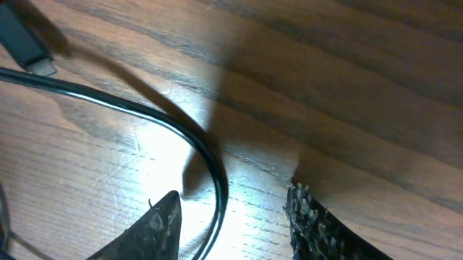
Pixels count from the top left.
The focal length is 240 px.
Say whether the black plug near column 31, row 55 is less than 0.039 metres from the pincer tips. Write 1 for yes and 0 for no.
0
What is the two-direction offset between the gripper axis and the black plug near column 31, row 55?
left by 0.071 metres; up by 0.061 metres
